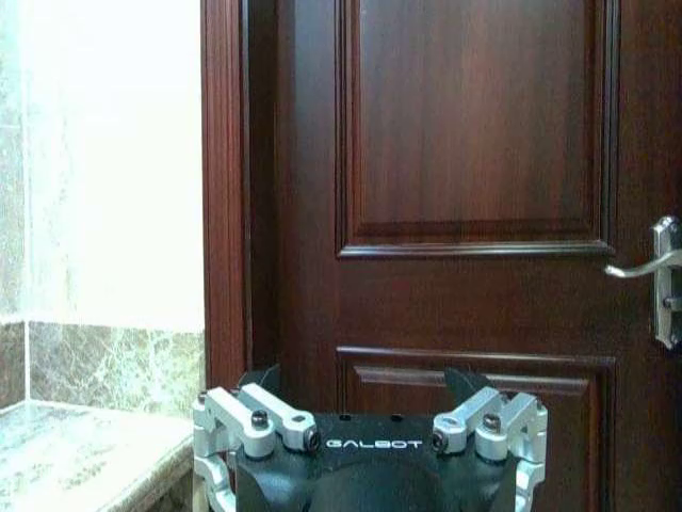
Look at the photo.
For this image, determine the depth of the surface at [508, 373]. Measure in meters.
0.590 m
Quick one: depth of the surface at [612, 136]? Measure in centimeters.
55.2 cm
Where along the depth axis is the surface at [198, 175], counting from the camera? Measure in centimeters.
60.0 cm
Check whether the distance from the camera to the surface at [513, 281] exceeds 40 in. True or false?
False
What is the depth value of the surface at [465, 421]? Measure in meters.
0.130 m
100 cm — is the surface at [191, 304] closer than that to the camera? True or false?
True
